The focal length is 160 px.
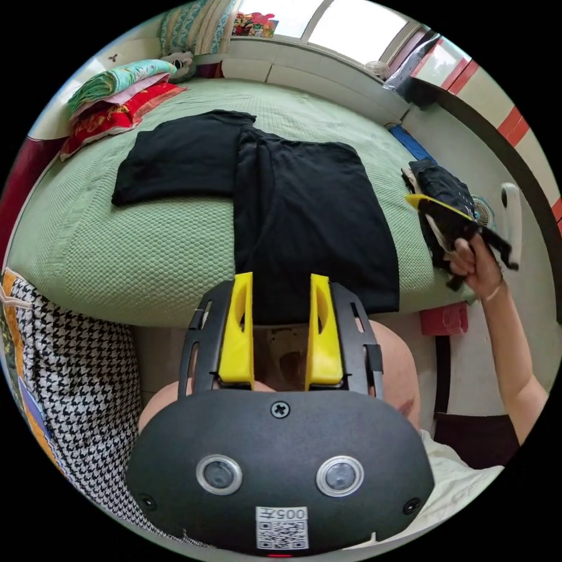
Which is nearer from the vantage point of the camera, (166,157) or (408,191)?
(166,157)

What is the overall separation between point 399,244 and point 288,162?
36.5 cm

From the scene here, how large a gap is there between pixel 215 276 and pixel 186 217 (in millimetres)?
129

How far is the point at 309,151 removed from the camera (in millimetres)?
371

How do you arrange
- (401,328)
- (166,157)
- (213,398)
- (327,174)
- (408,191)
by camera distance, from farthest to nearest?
1. (401,328)
2. (408,191)
3. (327,174)
4. (166,157)
5. (213,398)

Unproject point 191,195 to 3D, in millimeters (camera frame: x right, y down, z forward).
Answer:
(-183, -177, 269)

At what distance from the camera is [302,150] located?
0.367 metres

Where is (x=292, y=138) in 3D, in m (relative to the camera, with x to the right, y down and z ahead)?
(0.029, -0.466, 0.400)

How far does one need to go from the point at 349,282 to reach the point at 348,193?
0.226 meters

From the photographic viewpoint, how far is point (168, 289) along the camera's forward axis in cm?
24.1

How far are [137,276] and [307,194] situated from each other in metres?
0.370

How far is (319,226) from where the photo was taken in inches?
12.36

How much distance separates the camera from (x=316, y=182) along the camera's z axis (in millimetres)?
336

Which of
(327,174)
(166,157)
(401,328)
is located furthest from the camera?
(401,328)

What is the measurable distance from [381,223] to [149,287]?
522 millimetres

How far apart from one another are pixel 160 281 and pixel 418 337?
1.782m

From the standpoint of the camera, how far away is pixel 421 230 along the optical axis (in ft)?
1.477

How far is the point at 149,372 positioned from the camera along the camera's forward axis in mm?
585

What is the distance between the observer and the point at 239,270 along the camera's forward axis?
0.271 meters

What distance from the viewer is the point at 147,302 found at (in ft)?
0.758

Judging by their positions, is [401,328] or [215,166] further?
[401,328]

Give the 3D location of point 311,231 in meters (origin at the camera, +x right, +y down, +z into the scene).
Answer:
(0.055, -0.105, 0.308)

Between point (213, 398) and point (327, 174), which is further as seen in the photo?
point (327, 174)
